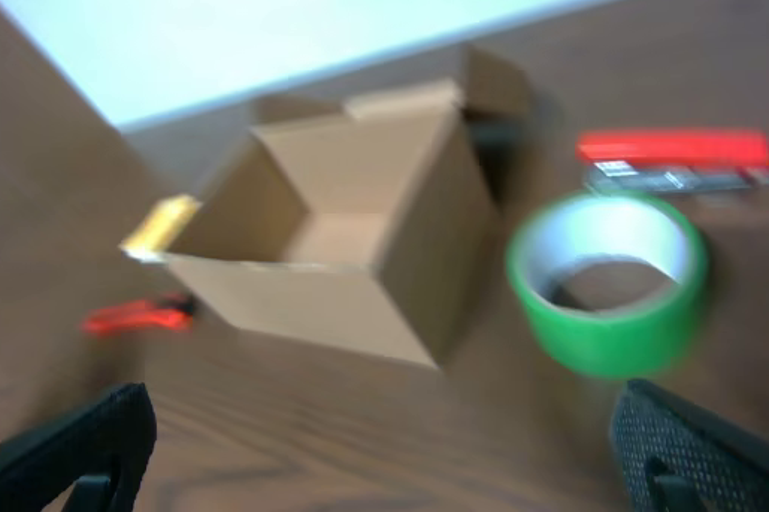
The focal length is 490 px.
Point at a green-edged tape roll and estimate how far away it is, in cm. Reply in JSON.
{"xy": [617, 342], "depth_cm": 22.5}
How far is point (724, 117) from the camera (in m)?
0.34
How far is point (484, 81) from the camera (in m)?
0.33
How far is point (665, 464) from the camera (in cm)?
7.7
